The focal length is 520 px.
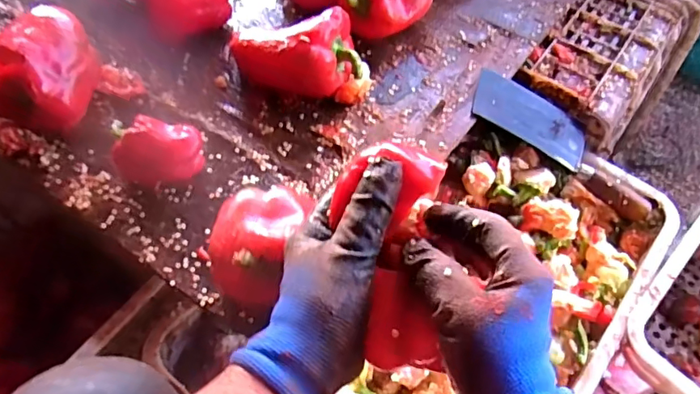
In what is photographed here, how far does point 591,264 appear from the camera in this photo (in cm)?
55.7

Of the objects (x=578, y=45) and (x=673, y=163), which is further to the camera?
(x=673, y=163)

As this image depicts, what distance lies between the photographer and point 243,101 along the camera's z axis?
583 millimetres

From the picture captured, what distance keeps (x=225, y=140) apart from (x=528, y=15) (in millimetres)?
429

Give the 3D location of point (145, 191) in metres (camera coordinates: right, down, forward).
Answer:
(-0.193, -0.006, 0.516)

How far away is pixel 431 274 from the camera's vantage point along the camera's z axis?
12.21 inches

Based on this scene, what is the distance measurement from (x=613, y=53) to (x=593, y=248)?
290mm

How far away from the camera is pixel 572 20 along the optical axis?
2.336ft

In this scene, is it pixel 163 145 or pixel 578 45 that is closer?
pixel 163 145

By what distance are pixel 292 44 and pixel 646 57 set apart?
48.7 cm

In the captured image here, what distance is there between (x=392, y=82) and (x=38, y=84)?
351 millimetres

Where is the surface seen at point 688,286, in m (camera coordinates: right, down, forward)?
(0.568, 0.151, 0.836)

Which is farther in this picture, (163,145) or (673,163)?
(673,163)

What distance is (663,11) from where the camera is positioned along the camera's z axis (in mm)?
721

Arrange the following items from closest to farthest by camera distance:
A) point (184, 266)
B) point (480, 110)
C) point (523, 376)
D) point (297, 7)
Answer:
point (523, 376) → point (184, 266) → point (480, 110) → point (297, 7)

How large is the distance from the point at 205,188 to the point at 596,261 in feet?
1.368

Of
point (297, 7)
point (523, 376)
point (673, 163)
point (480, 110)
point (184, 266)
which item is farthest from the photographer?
point (673, 163)

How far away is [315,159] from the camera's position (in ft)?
1.750

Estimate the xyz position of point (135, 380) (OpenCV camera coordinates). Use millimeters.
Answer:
(-129, 111, 332)

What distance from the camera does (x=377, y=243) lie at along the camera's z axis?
335mm

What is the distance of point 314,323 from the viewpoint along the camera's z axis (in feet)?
1.026

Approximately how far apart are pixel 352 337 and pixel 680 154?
0.960 metres

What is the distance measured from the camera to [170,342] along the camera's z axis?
1.707ft
